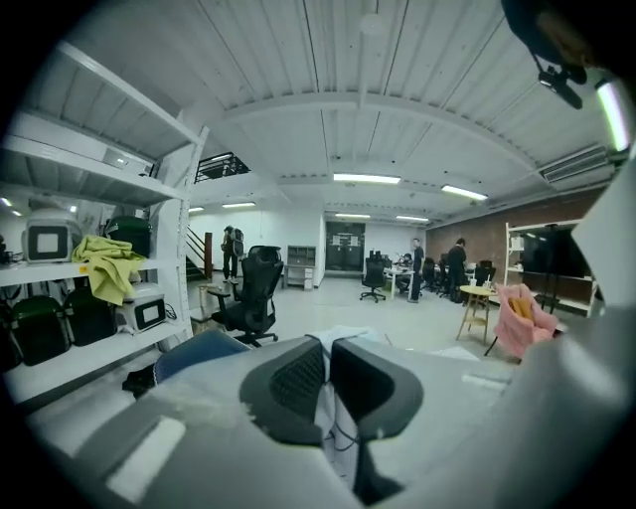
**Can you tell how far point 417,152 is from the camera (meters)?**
1.88

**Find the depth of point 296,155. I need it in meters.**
2.31

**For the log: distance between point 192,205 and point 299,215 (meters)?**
3.81

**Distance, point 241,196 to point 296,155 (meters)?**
2.70

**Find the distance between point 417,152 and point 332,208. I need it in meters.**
3.09

